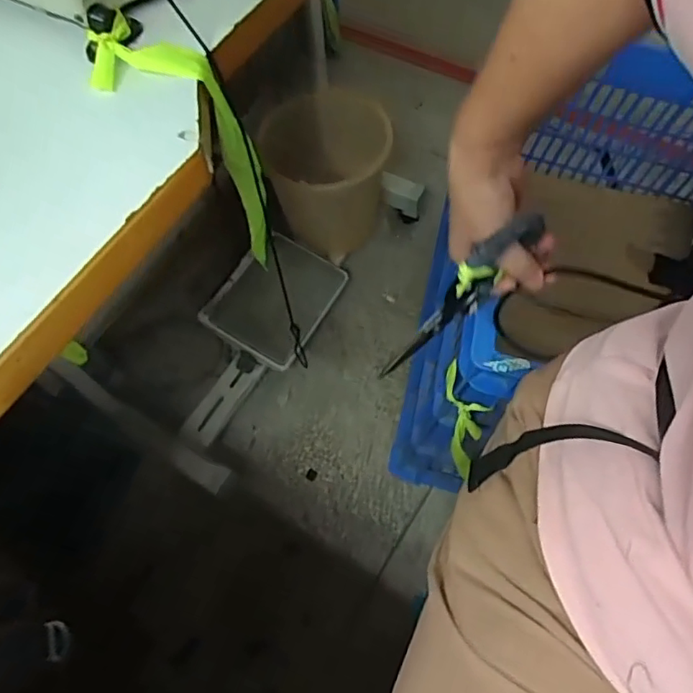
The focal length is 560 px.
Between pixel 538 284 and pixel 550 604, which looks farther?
pixel 538 284

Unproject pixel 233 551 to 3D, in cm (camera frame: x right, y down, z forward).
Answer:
(-20.6, 37.4, 102.3)

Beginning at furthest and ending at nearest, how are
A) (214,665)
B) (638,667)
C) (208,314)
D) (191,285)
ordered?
(191,285)
(208,314)
(214,665)
(638,667)

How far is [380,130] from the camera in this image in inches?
47.65

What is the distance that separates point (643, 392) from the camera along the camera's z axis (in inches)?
13.54

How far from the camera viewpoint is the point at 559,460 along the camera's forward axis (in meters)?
0.356

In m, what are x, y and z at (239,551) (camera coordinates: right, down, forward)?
(-0.196, 0.375, 1.025)

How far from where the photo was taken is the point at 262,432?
1124 millimetres

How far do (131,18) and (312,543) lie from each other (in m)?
0.879

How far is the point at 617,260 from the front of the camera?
1.343 m

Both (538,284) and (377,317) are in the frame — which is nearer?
(538,284)

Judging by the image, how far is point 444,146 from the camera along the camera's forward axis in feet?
5.329

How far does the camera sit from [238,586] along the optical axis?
3.315 feet

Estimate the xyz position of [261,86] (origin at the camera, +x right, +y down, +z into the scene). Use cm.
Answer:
(-17.5, -53.5, 115.1)

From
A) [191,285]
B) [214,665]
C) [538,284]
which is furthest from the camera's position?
[191,285]

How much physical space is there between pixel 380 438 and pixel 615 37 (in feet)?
2.901

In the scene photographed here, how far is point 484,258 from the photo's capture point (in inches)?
16.56

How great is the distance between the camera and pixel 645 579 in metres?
0.305

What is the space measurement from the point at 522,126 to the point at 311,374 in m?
0.878

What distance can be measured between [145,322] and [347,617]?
73.6cm

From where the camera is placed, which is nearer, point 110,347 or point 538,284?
point 538,284

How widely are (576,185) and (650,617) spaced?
1.191 metres

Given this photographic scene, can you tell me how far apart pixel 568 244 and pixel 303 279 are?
65.3 cm
